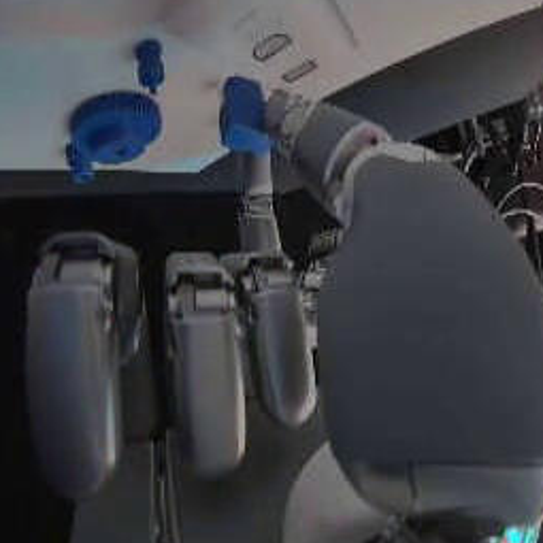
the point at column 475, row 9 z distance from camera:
12.8 cm
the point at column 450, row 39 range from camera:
17.1 cm
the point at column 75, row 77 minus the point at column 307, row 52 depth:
-3.6 cm
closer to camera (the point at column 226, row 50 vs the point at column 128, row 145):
the point at column 226, row 50
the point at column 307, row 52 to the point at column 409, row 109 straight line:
25.4 cm
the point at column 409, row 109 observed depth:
33.5 cm
